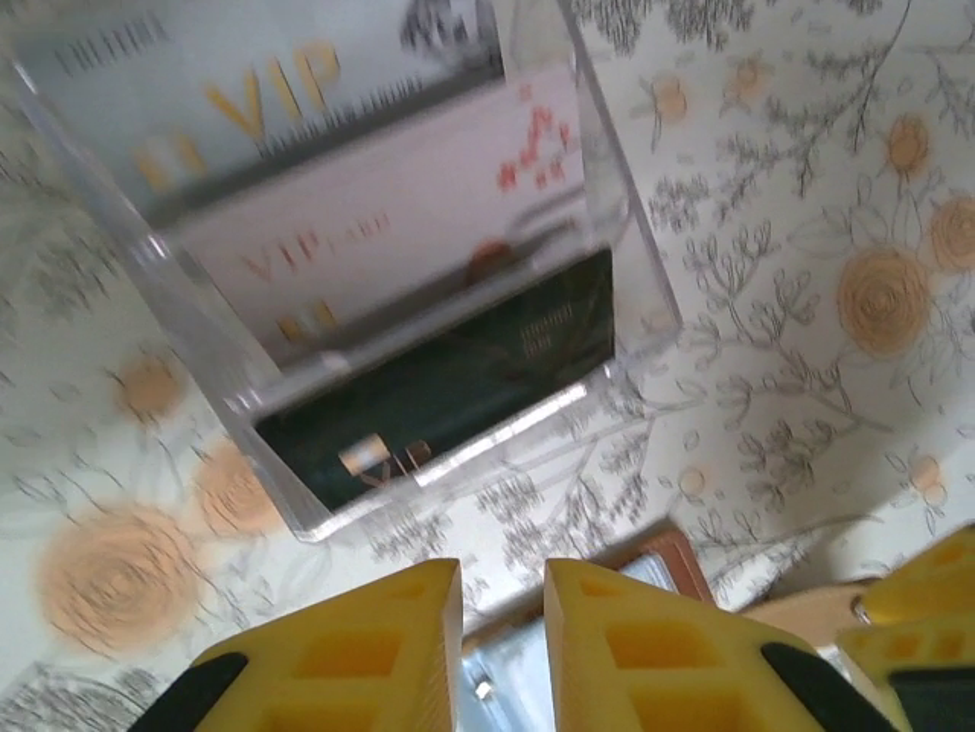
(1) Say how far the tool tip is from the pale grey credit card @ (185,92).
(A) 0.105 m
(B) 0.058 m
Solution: A
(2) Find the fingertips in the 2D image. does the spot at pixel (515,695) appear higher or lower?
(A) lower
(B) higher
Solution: A
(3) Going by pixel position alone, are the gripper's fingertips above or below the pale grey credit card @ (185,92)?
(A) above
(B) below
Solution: B
